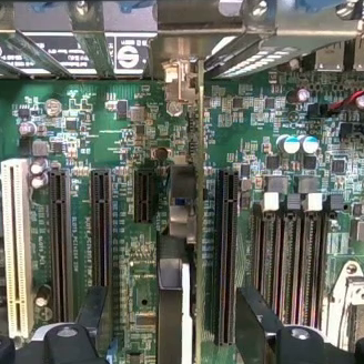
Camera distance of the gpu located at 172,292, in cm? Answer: The gpu located at 172,292 sits about 14.4 centimeters away.
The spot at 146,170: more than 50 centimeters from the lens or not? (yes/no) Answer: no
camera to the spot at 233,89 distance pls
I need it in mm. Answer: The depth is 215 millimeters.
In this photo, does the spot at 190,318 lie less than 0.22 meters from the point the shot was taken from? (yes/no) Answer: yes
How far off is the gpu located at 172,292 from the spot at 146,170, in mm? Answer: That's roughly 79 millimeters.
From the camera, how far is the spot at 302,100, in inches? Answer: The depth is 8.2 inches.
